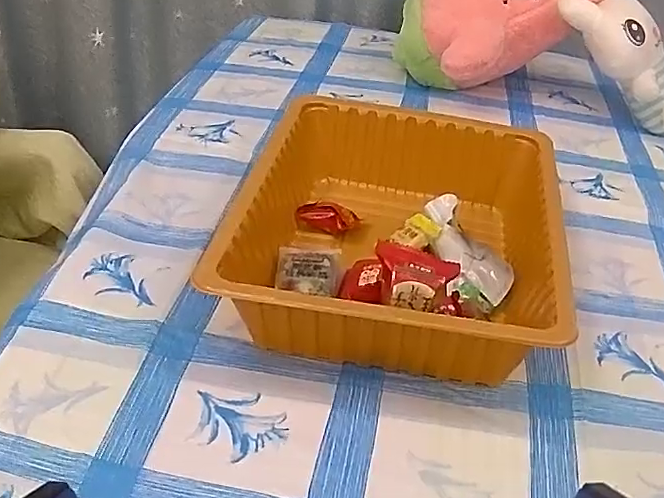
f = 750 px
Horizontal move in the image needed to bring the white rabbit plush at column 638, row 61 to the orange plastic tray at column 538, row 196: left.
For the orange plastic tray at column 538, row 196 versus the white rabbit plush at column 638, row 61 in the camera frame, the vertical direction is down.
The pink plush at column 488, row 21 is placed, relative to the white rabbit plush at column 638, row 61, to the left in this shot.
